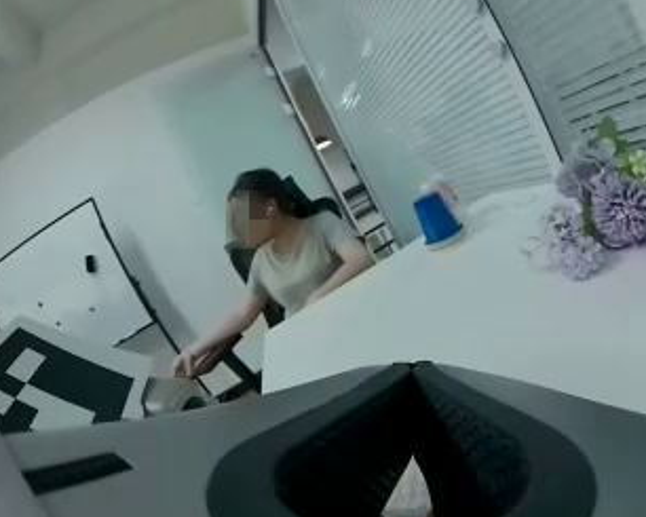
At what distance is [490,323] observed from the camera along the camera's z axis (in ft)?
0.849

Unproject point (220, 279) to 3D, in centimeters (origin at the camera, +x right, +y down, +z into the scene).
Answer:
(-71.9, 15.4, 234.3)

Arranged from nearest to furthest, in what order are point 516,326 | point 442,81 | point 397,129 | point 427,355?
point 516,326, point 427,355, point 442,81, point 397,129

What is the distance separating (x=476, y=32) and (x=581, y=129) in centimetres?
28.0

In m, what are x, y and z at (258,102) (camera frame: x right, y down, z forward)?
(-0.513, -1.103, 2.214)

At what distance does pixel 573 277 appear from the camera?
226mm

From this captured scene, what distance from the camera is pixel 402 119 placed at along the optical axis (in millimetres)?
893

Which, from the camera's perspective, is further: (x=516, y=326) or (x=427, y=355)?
(x=427, y=355)

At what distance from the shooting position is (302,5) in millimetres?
1126

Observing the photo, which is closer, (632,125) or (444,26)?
(632,125)

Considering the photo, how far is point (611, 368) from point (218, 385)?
9.044 feet

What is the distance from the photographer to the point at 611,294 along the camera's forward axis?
0.182 metres

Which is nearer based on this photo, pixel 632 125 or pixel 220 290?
pixel 632 125

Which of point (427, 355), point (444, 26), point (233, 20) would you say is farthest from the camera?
point (233, 20)

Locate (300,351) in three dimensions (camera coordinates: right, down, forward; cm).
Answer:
(-3.3, 13.0, 46.5)

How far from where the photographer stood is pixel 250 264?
1315 millimetres

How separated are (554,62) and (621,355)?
18.66 inches

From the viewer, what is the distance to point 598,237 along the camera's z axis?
0.709 feet

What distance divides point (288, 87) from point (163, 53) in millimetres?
1015

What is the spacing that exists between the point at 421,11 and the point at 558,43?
359 mm

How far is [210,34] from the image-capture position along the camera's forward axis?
2.135 metres

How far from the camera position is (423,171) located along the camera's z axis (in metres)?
0.944

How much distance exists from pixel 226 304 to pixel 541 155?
2234mm
